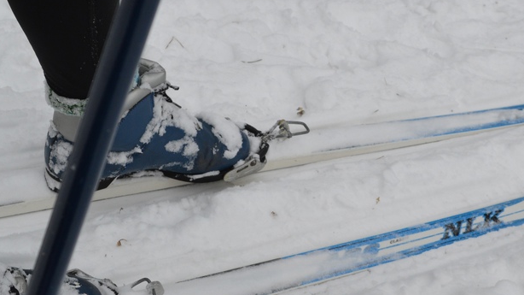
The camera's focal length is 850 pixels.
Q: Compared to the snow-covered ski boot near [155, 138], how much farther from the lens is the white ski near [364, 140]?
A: About 0.23 meters.
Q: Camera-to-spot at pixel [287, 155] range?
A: About 1.22 meters.
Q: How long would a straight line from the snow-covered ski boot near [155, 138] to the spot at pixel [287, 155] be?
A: About 0.22 meters.
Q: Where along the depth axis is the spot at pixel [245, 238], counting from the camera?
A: About 1.07 meters.
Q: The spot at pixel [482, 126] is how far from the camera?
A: About 1.39 meters.
